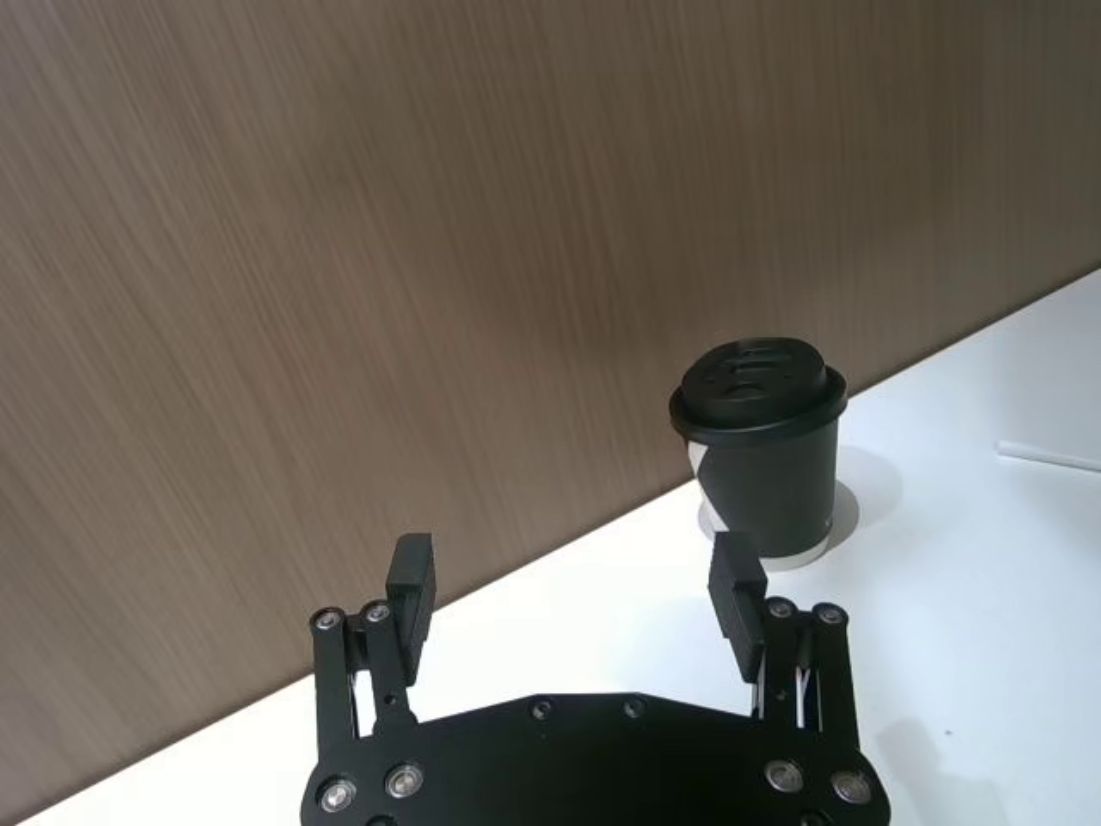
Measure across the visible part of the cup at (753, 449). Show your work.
Actual span ≈ 7.8 cm
Edges: (685, 441), (835, 460)
Span in pixels = √((835 - 685)² + (460 - 441)²) = 151 px
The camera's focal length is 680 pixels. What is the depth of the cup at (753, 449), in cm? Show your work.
Distance = focal length × actual span / span in pixels = 680 × 7.8 / 151 = 35.1 cm
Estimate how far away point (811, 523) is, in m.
0.355
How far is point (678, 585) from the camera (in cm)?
38.1
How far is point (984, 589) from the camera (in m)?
0.323
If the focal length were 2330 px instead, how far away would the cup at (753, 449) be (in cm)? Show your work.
Distance = focal length × actual span / span in pixels = 2330 × 7.8 / 151 = 120.4 cm
